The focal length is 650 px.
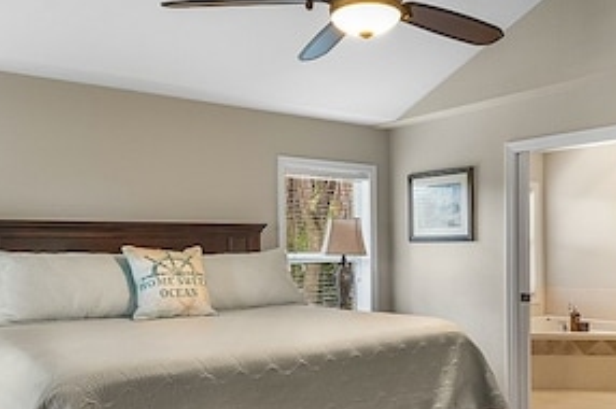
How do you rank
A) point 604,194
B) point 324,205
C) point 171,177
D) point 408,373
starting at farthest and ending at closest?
point 604,194 → point 324,205 → point 171,177 → point 408,373

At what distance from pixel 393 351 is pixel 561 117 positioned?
2.63m

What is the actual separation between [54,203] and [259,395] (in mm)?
2370

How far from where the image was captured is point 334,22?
2.48 meters

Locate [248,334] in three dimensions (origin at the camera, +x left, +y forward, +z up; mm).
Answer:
(244, 2701, -547)

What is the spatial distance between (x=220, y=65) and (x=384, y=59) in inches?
45.0

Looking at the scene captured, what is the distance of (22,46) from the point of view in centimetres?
367

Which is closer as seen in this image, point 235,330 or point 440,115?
point 235,330

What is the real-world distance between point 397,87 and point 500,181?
106 cm

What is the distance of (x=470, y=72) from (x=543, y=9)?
0.67 meters

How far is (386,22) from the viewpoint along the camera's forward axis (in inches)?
95.1

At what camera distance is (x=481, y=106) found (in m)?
4.97

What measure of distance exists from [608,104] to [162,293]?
3.06 m

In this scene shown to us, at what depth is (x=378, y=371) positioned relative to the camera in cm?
262

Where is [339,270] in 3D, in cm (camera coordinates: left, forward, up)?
(-26, 522, -54)

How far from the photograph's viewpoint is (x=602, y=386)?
567cm

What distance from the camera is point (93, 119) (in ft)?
14.0

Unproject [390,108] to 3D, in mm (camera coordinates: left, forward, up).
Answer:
(-672, 5287, 757)

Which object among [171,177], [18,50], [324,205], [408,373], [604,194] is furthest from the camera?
[604,194]

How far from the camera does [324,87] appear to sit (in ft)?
15.6

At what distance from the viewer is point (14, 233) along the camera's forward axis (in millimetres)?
3824

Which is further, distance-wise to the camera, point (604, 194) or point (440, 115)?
point (604, 194)
